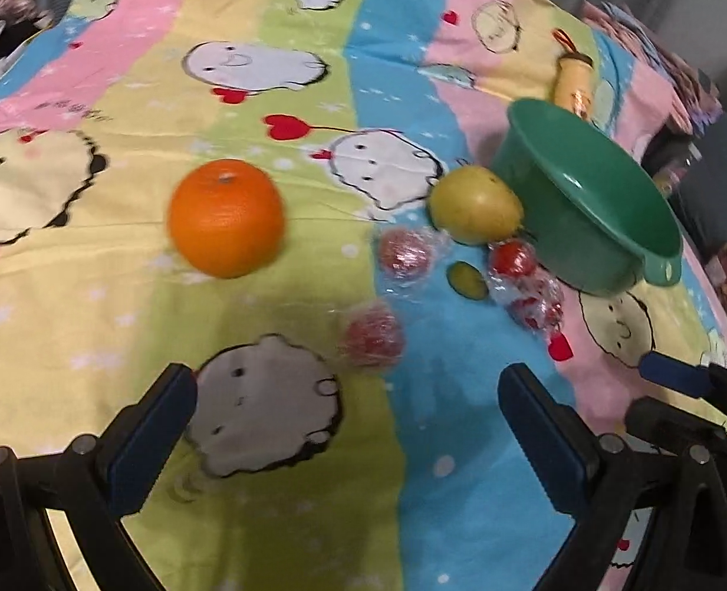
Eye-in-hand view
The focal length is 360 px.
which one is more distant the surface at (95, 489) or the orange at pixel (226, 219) It would be the orange at pixel (226, 219).
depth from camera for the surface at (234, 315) 18 centimeters from the camera.
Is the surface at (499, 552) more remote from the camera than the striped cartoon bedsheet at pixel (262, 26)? no
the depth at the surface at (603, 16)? It's roughly 51 centimeters from the lens.
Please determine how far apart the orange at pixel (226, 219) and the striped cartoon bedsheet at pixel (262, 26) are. ~40 centimeters
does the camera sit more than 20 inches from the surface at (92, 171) no
